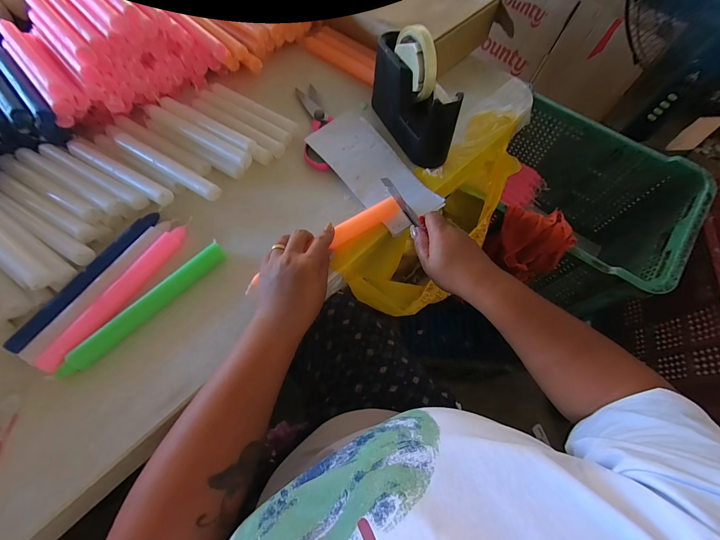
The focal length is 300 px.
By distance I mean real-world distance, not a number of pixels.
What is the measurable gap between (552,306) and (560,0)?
4.475ft

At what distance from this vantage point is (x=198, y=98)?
0.515 m

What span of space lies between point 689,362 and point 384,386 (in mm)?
655

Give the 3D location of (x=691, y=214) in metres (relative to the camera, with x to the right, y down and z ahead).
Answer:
(0.677, -0.113, 0.620)

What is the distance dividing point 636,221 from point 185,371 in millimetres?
1029

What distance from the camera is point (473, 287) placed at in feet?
1.087

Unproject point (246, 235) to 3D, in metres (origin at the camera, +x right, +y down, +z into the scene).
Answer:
(-0.155, -0.047, 0.415)

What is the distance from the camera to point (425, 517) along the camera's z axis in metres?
0.174

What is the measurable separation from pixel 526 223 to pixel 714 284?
406 mm

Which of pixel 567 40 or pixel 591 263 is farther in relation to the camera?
pixel 567 40

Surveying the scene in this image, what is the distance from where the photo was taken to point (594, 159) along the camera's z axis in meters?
0.758

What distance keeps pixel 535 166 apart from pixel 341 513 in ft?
3.141

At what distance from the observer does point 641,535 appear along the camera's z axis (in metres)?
0.146

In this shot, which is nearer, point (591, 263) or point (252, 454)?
point (252, 454)

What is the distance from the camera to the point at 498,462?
0.645 ft

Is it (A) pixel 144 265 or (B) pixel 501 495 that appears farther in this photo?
(A) pixel 144 265

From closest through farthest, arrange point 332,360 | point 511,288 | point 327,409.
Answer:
1. point 511,288
2. point 327,409
3. point 332,360

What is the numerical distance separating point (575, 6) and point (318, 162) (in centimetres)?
127.3

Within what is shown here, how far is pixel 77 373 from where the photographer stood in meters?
0.327

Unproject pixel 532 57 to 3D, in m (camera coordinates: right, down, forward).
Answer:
(0.695, -0.857, 1.225)

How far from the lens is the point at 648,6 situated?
1017mm

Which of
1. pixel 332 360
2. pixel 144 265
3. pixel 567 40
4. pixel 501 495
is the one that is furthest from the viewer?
pixel 567 40

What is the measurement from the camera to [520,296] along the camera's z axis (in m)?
0.322
